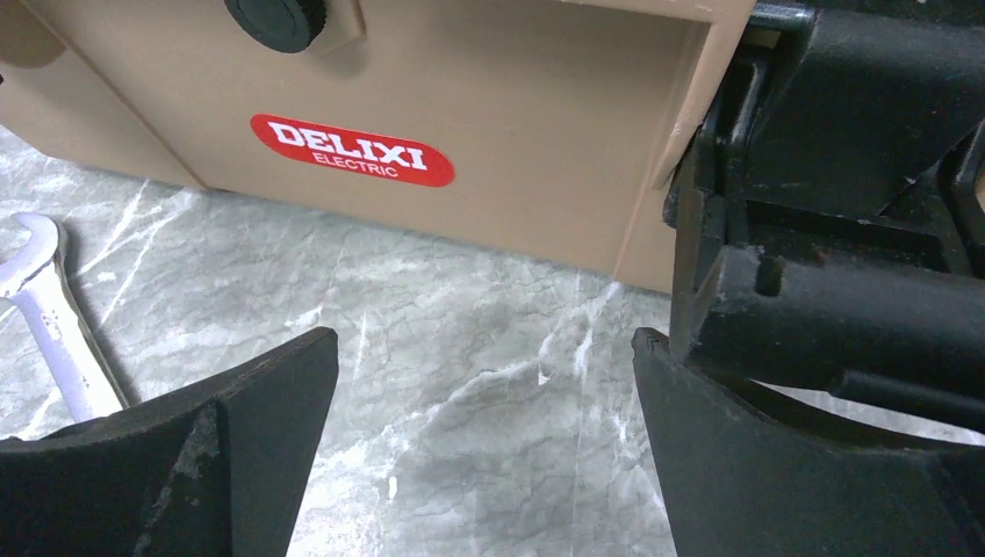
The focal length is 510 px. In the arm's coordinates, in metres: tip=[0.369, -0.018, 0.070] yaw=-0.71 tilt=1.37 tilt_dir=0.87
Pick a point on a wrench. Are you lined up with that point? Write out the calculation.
Wrench: at (31, 275)
Where the gripper would land, going straight down: (496, 397)
Error right in the picture ≈ -0.216 m
Error up in the picture ≈ 0.055 m
Picture right, in the arm's axes = (cos(yaw), sin(yaw)) = (cos(-0.71), sin(-0.71)) = (0.758, -0.652)
Picture up, in the arm's axes = (-sin(yaw), cos(yaw)) = (0.652, 0.758)
Move = error right × picture right + error up × picture up = -0.216 × (0.758, -0.652) + 0.055 × (0.652, 0.758) = (-0.128, 0.183) m
Goal = tip + move = (0.369, -0.018) + (-0.128, 0.183) = (0.241, 0.165) m
Distance to move = √((-0.128)² + 0.183²) = 0.223 m
Lined up (within 0.02 m)? 0.223 ≥ 0.02, so no
